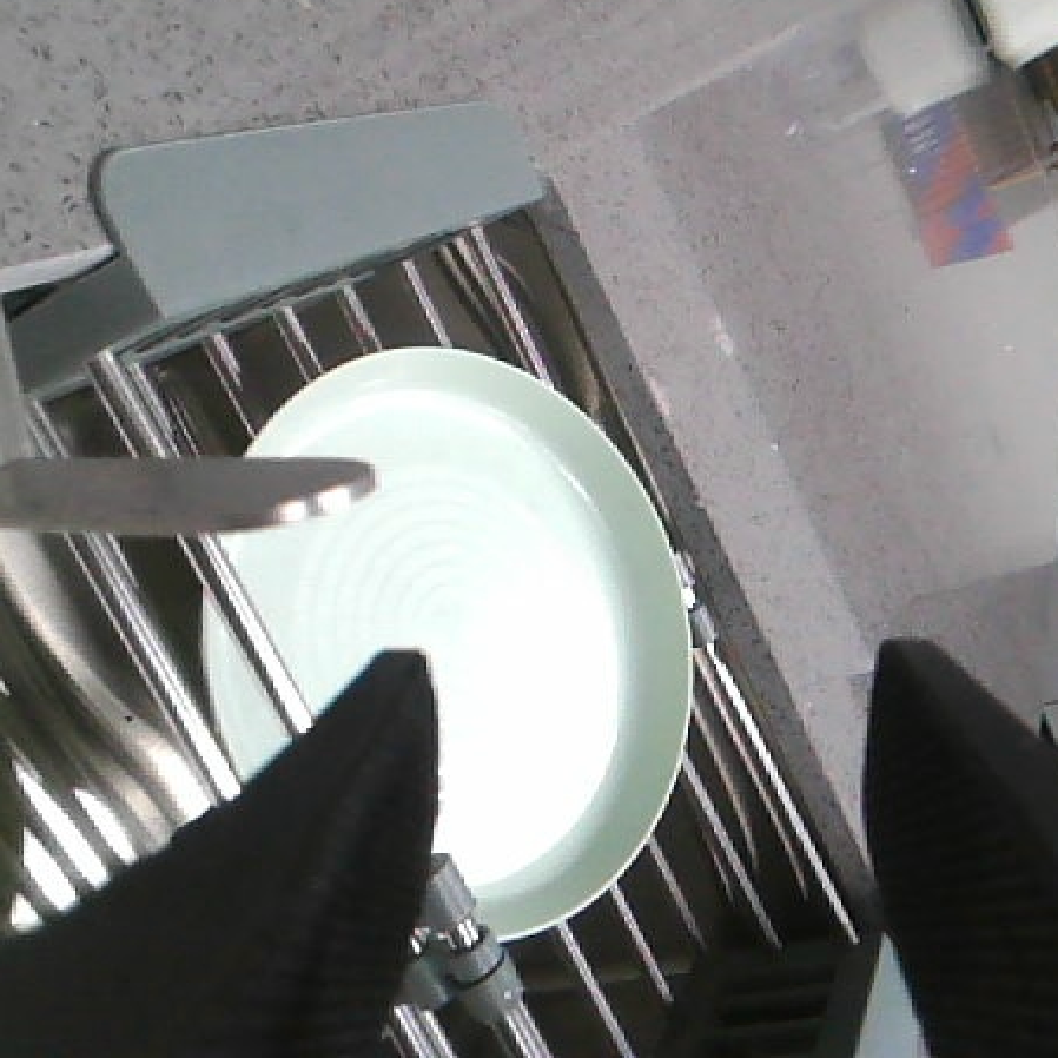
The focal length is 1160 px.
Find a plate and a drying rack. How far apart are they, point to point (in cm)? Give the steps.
Plate: pixel (505, 552), depth ≈ 38.9 cm
Drying rack: pixel (719, 941), depth ≈ 46.3 cm
Gap in the image plane ≈ 17.8 cm
Depth gap = 46.3 - 38.9 = 7.4 cm
Straight-line distance = sqrt(gap in the image plane^2 + depth gap^2) = sqrt(17.8^2 + 7.4^2) = 19.3 cm
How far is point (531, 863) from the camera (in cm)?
36.1
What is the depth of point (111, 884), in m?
0.07
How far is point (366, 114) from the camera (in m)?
0.34
